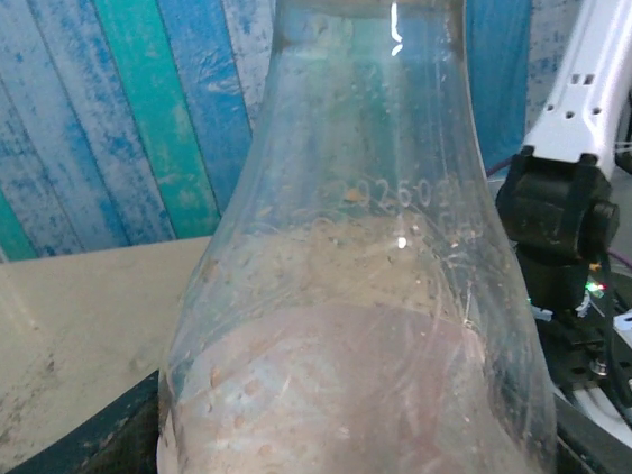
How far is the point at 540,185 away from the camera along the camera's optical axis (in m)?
0.335

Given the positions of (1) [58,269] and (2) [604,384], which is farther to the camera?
(1) [58,269]

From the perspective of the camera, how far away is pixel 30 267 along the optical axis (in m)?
0.655

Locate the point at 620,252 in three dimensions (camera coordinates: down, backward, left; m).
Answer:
(0.017, -0.475, -0.342)

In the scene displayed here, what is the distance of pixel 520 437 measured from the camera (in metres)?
0.074

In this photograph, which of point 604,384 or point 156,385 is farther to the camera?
point 604,384

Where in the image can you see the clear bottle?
(355, 294)

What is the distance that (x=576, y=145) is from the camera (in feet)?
1.055

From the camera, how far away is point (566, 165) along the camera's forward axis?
0.325m

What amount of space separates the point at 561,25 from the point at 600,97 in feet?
1.110

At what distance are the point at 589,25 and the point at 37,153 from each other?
71.7cm

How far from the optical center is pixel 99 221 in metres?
0.721

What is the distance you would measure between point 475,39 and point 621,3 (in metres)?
0.282

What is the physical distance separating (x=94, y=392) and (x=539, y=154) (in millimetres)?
443

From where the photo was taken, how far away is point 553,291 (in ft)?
1.220

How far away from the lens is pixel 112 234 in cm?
73.2

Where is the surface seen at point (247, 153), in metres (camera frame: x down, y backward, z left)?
(-0.124, -0.651, 0.101)

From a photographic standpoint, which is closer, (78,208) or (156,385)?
(156,385)
